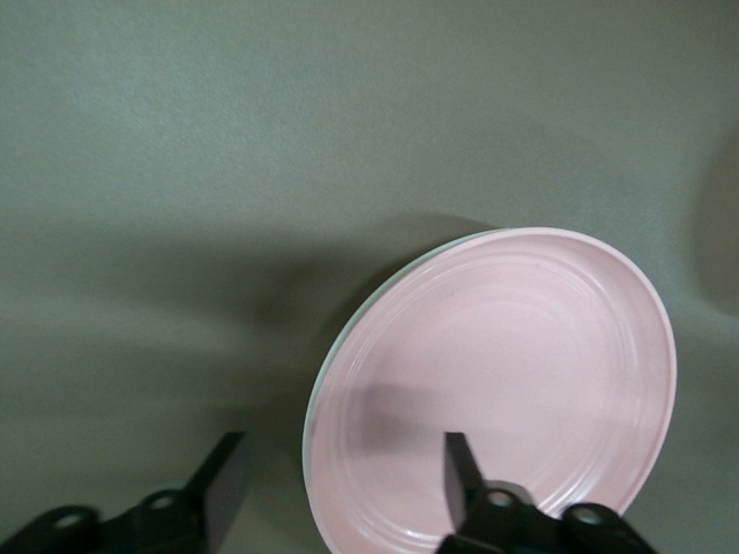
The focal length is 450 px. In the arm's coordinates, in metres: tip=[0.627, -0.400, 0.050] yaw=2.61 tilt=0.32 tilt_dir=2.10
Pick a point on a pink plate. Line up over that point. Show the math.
Pink plate: at (520, 371)
Where the gripper would land: (325, 400)
Gap right in the picture: about 0.107 m
Gap up in the picture: about -0.005 m, ignoring height (the point only appears above the landing spot because of the viewpoint)
Picture right, in the arm's axes = (cos(yaw), sin(yaw)) = (cos(2.61), sin(2.61)) = (-0.862, 0.507)
Picture up, in the arm's axes = (-sin(yaw), cos(yaw)) = (-0.507, -0.862)
Move = gap right * picture right + gap up * picture up = 0.107 * (-0.862, 0.507) + (-0.005) * (-0.507, -0.862) = (-0.090, 0.059) m
Goal = tip + move = (0.627, -0.400) + (-0.090, 0.059) = (0.537, -0.341) m
Distance to move = sqrt((-0.090)^2 + 0.059^2) = 0.108 m
Already lined up (within 0.02 m)? 0.108 >= 0.02, so no
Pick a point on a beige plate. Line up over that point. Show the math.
Beige plate: at (326, 373)
Where the gripper would land: (325, 400)
Gap right in the picture: about 0.001 m
Gap up in the picture: about 0.014 m
Picture right, in the arm's axes = (cos(yaw), sin(yaw)) = (cos(2.61), sin(2.61)) = (-0.862, 0.507)
Picture up, in the arm's axes = (-sin(yaw), cos(yaw)) = (-0.507, -0.862)
Move = gap right * picture right + gap up * picture up = 0.001 * (-0.862, 0.507) + 0.014 * (-0.507, -0.862) = (-0.008, -0.012) m
Goal = tip + move = (0.627, -0.400) + (-0.008, -0.012) = (0.619, -0.412) m
Distance to move = sqrt((-0.008)^2 + (-0.012)^2) = 0.014 m
Already lined up (within 0.02 m)? 0.014 < 0.02, so yes
